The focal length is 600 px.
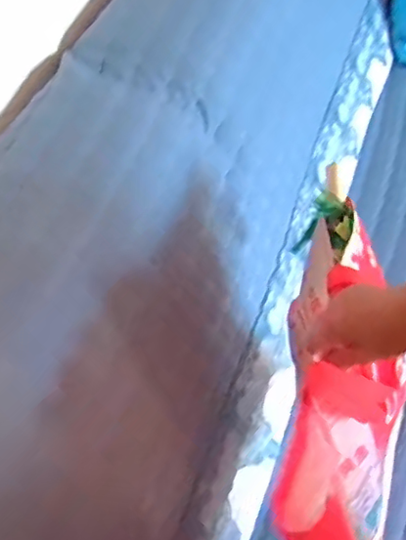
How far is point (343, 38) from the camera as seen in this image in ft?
3.161

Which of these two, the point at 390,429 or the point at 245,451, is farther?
the point at 245,451

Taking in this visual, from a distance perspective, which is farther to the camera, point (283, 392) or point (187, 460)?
point (283, 392)

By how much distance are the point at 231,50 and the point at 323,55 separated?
0.204 meters

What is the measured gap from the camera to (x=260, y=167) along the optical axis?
2.809ft

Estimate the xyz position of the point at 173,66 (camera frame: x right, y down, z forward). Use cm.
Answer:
(-3.8, -26.4, 77.0)

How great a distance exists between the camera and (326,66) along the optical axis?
36.77 inches

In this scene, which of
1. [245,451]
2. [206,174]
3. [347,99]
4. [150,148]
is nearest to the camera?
[150,148]

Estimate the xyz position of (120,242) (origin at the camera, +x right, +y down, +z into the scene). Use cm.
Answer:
(-8.7, -3.0, 65.2)

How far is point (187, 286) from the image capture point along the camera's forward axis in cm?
72.0

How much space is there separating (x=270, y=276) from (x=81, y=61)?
1.318ft

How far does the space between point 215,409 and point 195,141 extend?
349mm

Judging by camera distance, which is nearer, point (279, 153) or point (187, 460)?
point (187, 460)

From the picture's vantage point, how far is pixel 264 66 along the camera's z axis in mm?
845

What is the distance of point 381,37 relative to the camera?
1057mm

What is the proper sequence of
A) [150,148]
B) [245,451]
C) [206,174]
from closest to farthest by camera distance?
1. [150,148]
2. [206,174]
3. [245,451]

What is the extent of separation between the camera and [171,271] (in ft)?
2.287

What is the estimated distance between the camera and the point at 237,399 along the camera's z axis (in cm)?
83.8

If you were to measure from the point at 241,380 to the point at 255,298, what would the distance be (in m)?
0.117

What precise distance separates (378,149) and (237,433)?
0.572 metres

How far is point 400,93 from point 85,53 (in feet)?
1.967

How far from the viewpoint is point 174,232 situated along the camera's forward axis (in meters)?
0.711

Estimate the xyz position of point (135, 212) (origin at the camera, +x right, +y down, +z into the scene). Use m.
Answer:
(-0.073, -0.063, 0.659)
